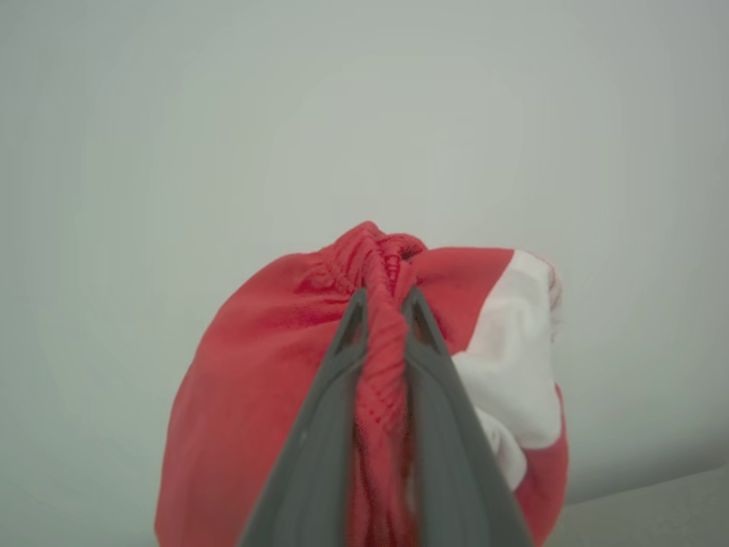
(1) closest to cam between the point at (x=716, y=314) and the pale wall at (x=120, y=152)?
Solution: The pale wall at (x=120, y=152)
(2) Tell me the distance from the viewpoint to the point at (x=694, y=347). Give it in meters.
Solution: 0.480 m
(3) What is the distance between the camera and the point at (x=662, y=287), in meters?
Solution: 0.444 m
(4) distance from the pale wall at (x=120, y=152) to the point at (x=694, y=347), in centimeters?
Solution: 71.4 cm
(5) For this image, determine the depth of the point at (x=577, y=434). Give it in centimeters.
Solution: 49.3 cm
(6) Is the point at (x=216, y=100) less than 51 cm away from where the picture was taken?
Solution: Yes
